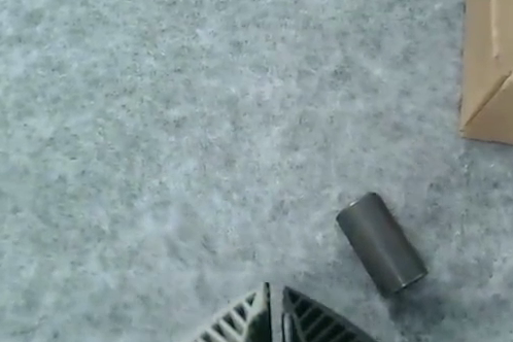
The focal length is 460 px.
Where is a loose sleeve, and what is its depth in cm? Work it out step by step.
Pixel: (381, 243)
Endpoints: (354, 202), (407, 286)
Span in pixels = √((407 - 354)² + (286 - 202)²) = 99 px
Real span ≈ 3.4 cm
Depth = focal length × real span / span in pixels = 460 × 3.4 / 99 = 15.8 cm
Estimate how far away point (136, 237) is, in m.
0.165
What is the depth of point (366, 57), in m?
0.196
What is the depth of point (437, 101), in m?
0.193
